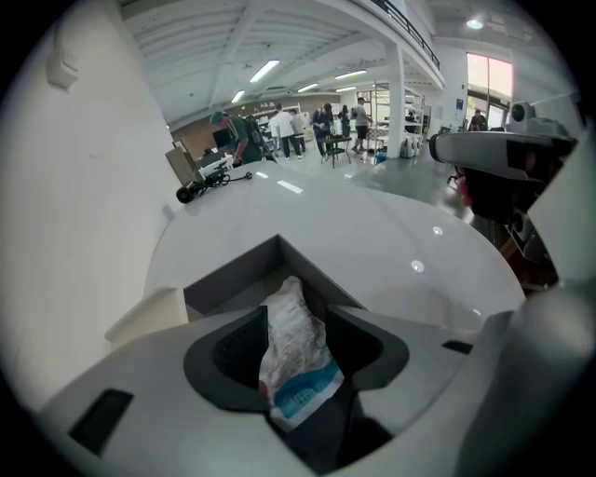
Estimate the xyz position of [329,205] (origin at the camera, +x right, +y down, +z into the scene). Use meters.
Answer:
(0.070, -0.072, 0.291)

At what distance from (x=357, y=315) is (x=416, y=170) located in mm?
3291

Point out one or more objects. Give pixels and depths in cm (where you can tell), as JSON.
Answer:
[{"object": "crinkled white packet", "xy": [295, 360]}, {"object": "dark open box", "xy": [232, 279], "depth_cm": 15.8}]

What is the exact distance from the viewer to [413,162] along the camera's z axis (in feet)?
7.563

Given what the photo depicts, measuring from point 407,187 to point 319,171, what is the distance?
1910 millimetres

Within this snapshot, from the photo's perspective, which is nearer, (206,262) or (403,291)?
(403,291)

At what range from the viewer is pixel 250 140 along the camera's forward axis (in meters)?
1.529

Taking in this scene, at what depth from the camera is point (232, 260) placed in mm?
146

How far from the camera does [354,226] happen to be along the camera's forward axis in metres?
0.233

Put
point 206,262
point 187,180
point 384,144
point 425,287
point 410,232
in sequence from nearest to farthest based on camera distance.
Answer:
point 425,287 → point 410,232 → point 206,262 → point 187,180 → point 384,144

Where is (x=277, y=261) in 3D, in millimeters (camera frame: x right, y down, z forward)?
(-25, 31, 191)

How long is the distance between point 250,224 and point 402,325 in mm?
291

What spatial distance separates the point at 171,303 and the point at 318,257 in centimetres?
18.3

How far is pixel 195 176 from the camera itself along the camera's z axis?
1.016m

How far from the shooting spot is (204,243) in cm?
27.8

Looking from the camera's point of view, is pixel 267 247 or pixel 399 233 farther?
pixel 399 233

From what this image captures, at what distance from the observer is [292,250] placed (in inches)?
6.01

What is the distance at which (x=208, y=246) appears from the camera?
0.881 feet
